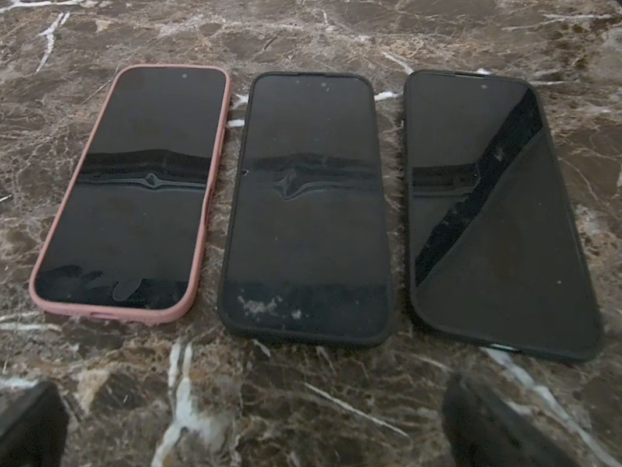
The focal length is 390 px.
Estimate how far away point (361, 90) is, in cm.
23.3
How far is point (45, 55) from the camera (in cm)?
28.3
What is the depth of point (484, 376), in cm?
15.3
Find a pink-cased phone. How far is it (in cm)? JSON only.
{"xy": [135, 191], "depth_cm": 19.7}
